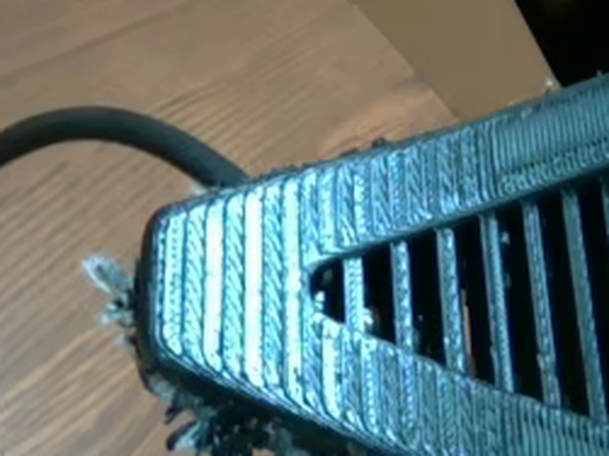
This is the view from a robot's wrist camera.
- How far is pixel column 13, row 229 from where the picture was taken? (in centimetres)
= 60.0
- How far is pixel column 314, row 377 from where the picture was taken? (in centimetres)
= 7.1
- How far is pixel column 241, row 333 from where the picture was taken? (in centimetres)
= 7.2
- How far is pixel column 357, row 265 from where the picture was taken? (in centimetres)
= 7.8
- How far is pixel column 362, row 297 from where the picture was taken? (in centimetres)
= 7.6
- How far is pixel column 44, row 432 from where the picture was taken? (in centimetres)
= 53.3
